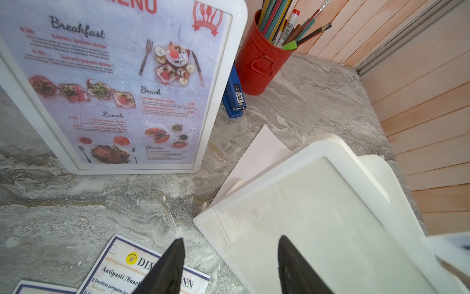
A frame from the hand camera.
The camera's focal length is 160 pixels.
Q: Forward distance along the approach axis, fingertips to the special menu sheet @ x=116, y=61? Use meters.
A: 0.075m from the fingertips.
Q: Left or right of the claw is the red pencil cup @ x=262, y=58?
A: right
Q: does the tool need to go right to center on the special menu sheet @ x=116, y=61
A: No.
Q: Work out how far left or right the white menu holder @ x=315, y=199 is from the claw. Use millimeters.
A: From here, 61mm right.
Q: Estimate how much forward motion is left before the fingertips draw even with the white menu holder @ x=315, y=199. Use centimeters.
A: Looks like 2.8cm.
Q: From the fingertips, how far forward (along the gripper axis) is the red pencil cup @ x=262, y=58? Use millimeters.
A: About 265mm.
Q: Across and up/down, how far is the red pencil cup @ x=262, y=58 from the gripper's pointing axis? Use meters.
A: Move the gripper 0.055m right and 0.092m up.
